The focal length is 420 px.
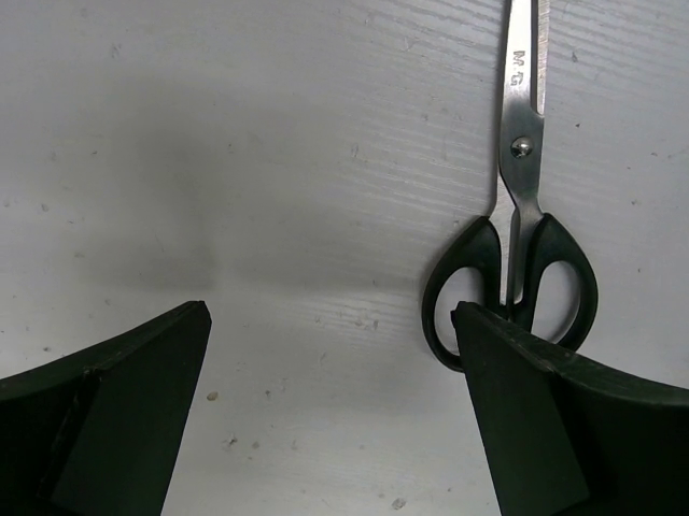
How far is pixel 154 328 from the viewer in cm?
11.4

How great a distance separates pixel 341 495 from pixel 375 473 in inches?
0.86

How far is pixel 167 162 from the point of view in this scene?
0.475 feet

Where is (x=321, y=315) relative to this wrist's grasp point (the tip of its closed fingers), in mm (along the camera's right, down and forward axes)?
(-5, 4, 18)

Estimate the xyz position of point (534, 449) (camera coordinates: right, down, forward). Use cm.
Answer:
(4.0, 4.0, 9.0)

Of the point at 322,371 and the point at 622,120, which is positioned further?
the point at 322,371

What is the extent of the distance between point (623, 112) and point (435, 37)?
2.68 inches

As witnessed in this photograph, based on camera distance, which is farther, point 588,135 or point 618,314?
point 618,314

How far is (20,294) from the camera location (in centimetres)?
16.4

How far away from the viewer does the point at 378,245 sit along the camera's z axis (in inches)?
6.17

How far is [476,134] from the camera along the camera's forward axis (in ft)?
0.464

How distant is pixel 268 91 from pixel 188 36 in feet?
0.095

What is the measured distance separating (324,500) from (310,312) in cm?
10.7

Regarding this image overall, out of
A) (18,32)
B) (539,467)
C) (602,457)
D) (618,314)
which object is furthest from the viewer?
(618,314)

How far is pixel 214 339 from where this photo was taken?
172mm

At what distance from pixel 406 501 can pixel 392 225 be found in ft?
0.474

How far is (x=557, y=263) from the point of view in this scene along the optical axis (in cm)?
15.9

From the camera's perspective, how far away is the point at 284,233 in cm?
15.5

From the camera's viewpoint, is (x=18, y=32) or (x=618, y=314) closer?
(x=18, y=32)

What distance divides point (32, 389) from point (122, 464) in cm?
3.2

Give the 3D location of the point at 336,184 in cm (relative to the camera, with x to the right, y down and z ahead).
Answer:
(-0.4, -2.8, 14.8)

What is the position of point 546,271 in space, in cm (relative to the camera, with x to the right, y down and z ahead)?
(7.6, 0.3, 16.0)

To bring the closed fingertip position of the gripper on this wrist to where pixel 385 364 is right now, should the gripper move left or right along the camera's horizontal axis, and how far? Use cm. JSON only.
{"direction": "right", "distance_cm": 2.2}

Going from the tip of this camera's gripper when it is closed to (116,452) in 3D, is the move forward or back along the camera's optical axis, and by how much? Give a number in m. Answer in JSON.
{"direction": "back", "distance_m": 0.058}

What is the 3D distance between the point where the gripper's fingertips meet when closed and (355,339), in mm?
28

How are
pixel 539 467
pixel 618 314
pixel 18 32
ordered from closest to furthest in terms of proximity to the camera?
pixel 539 467 < pixel 18 32 < pixel 618 314

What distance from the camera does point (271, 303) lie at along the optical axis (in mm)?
166
